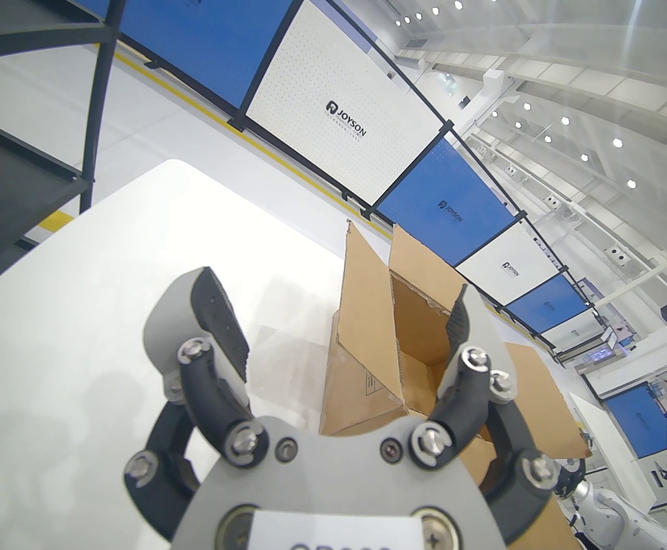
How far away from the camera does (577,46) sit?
3.690 m

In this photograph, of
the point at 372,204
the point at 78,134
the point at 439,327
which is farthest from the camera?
the point at 372,204

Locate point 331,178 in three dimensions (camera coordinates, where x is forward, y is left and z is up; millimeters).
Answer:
(2448, 76, 955)

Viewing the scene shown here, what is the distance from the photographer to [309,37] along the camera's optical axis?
1705mm

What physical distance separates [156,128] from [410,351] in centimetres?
185.0

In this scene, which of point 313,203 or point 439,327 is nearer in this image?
point 439,327

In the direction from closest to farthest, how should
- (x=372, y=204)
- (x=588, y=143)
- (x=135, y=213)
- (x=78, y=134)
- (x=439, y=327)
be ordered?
(x=135, y=213) → (x=439, y=327) → (x=78, y=134) → (x=372, y=204) → (x=588, y=143)

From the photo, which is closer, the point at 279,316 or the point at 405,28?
the point at 279,316

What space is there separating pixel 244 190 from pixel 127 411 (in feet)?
5.215

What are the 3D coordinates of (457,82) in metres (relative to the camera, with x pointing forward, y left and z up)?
(5.169, -2.546, 4.208)

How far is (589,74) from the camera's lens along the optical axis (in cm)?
389.8

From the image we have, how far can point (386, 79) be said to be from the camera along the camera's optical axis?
190.6cm

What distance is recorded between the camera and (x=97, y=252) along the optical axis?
0.303m

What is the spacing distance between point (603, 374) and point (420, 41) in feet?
25.810

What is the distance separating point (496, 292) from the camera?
3.578 m

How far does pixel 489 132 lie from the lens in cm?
587.3

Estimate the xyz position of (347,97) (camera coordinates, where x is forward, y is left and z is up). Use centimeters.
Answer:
(198.4, -6.5, 145.1)

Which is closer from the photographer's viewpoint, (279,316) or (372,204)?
(279,316)

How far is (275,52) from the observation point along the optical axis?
174.9cm

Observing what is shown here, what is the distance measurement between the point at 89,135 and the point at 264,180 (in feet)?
4.660

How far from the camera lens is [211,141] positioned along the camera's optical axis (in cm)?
170.5

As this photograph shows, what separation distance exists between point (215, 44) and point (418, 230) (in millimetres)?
2473
